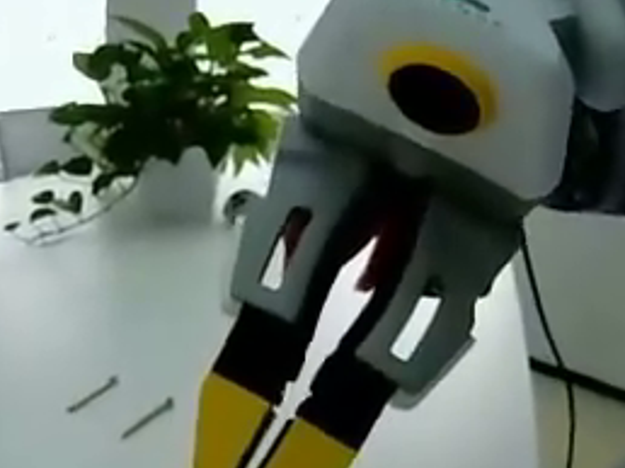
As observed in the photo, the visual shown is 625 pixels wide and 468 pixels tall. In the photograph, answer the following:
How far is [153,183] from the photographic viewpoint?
0.800 meters

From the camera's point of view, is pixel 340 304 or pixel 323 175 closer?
pixel 323 175

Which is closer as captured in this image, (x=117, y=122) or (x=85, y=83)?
(x=117, y=122)

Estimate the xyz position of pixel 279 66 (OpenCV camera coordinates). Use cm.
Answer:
(-12.6, -88.3, 261.8)

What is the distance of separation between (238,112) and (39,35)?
324.8cm

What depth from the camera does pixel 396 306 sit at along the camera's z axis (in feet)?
0.480

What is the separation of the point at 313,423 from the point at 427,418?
0.260m

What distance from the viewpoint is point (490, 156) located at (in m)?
0.121

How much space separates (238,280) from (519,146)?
87mm

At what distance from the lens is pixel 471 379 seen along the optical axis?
0.439m

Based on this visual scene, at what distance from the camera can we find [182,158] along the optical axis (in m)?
0.788

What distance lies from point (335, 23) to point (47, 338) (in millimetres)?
389

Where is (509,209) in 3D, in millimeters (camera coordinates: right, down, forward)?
(58, -9, 141)

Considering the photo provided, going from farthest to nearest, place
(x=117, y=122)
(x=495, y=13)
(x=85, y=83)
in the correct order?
1. (x=85, y=83)
2. (x=117, y=122)
3. (x=495, y=13)

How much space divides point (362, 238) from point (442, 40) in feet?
0.246

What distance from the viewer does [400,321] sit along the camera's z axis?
145 mm

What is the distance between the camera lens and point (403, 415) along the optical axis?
0.363m

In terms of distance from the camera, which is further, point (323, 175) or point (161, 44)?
point (161, 44)

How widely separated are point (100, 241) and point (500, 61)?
0.689 meters

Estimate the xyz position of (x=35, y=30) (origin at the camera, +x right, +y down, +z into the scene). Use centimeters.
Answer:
(-188.1, -163.0, 320.8)

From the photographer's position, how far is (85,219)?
31.86 inches

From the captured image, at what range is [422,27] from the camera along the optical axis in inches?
4.09

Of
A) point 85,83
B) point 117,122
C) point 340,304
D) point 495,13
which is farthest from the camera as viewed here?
point 85,83
